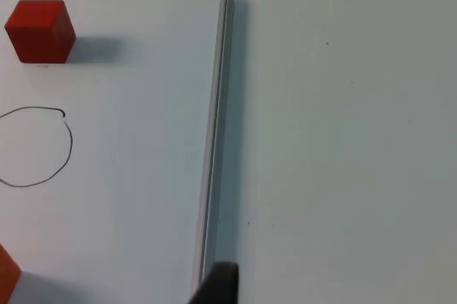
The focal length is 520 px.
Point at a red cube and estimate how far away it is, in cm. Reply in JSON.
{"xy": [41, 30], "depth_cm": 54.2}
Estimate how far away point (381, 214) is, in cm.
44.3
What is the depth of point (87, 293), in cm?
40.1
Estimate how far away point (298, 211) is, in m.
0.448
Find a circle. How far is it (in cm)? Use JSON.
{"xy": [30, 147], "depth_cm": 49.8}
